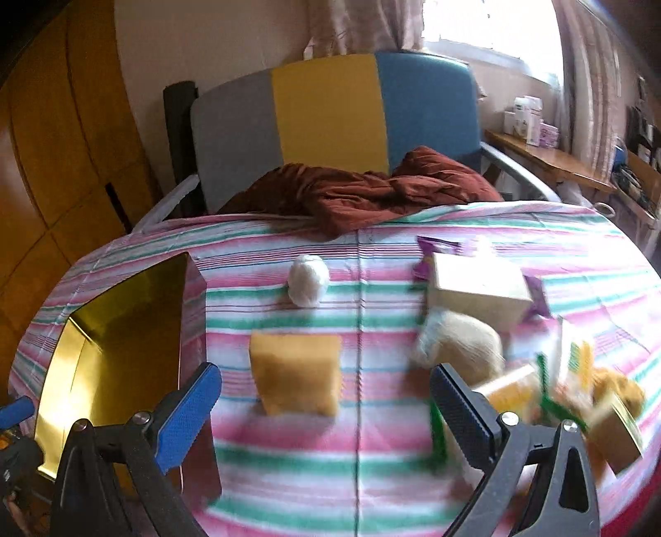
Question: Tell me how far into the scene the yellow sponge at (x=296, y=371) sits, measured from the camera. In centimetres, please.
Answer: about 14.6 centimetres

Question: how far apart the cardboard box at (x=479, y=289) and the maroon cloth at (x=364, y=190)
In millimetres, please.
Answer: about 232 millimetres

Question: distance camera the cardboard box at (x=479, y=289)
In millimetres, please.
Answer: about 191 millimetres

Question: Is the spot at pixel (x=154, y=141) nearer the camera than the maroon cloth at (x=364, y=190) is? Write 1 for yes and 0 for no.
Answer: 0

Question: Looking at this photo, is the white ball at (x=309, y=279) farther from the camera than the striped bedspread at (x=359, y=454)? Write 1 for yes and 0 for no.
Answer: 1

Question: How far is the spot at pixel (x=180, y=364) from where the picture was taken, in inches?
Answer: about 6.6 inches

